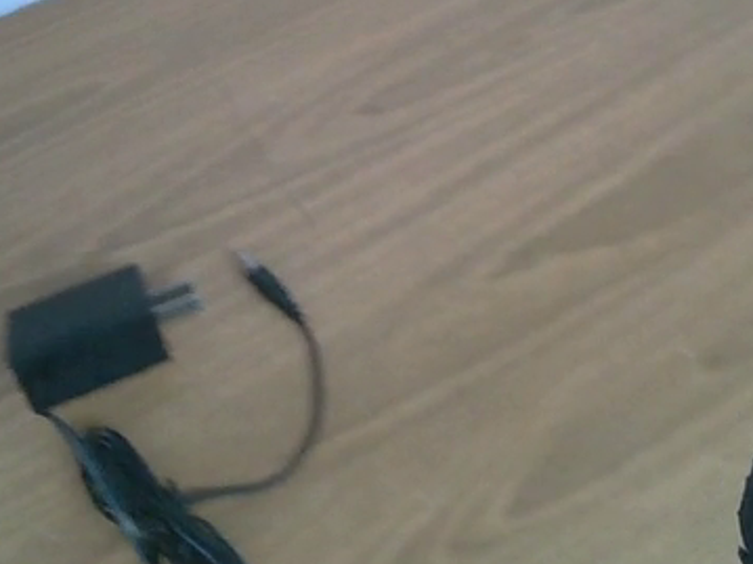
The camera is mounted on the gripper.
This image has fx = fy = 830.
Does a 0.02 m opening suffice to grasp the black plug across its width? Yes or no? no
I'd like the real length of the black plug, please. That's around 0.074 m.
